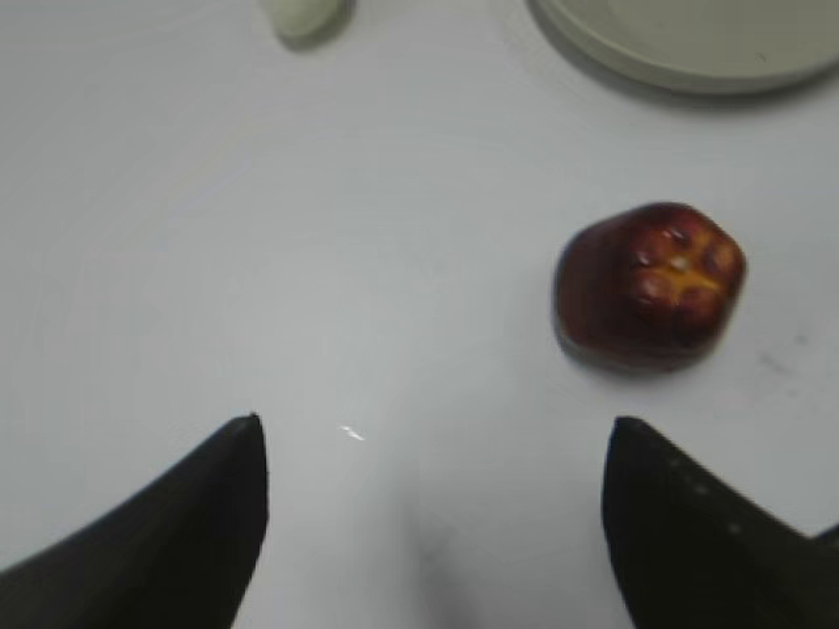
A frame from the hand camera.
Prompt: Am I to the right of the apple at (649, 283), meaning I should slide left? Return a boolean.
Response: False

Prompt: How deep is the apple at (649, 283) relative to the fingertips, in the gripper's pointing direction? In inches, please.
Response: 3.6 inches

